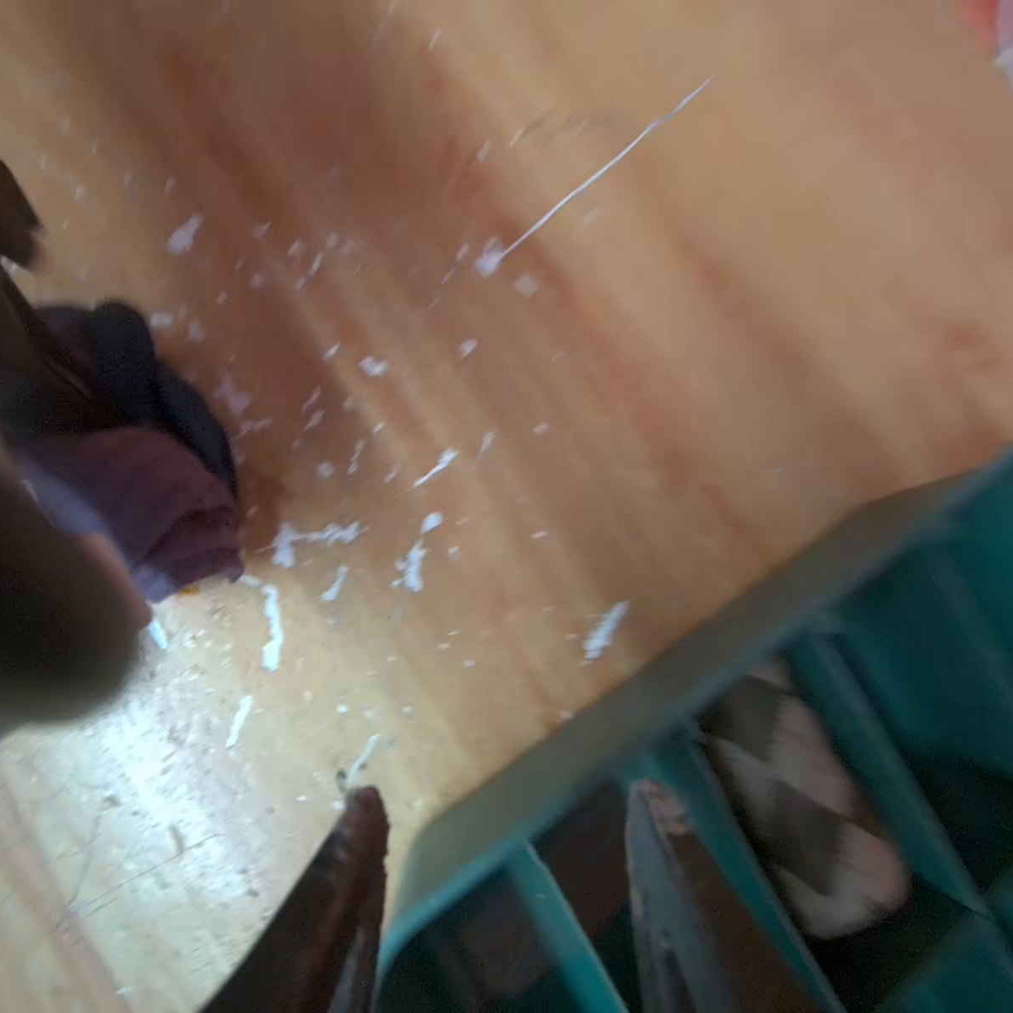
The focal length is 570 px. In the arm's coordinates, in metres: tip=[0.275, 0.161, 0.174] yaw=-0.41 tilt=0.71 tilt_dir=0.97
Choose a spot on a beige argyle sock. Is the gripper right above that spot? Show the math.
Beige argyle sock: at (806, 807)
Where the gripper would land: (447, 704)
Error right in the image ≈ 0.126 m
Error up in the image ≈ -0.030 m
Image right, in the arm's axes = (cos(yaw), sin(yaw)) = (cos(-0.41), sin(-0.41)) = (0.917, -0.399)
Image up, in the arm's axes = (-sin(yaw), cos(yaw)) = (0.399, 0.917)
Move = error right × image right + error up × image up = 0.126 × (0.917, -0.399) + (-0.030) × (0.399, 0.917) = (0.104, -0.078) m
Goal = tip + move = (0.275, 0.161) + (0.104, -0.078) = (0.379, 0.083) m
Distance to move = √(0.104² + (-0.078)²) = 0.130 m
Lined up (within 0.02 m)? 0.130 ≥ 0.02, so no
